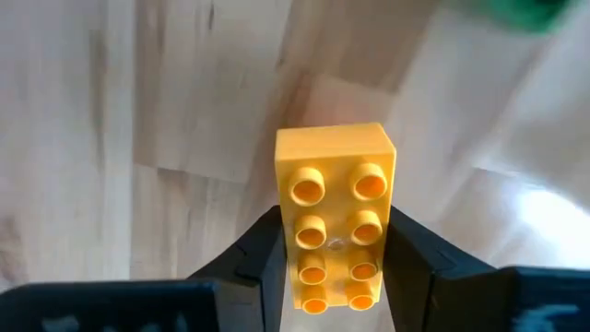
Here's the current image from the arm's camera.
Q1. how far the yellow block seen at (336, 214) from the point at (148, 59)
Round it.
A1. About 8 centimeters

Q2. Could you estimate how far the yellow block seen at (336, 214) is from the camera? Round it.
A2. About 8 centimeters

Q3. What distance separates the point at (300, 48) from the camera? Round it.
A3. About 10 centimeters

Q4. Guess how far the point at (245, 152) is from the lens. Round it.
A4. About 11 centimeters

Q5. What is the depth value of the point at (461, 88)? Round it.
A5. About 11 centimeters

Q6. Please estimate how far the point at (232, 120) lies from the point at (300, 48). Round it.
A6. About 3 centimeters

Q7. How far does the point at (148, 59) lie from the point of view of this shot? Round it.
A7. About 10 centimeters

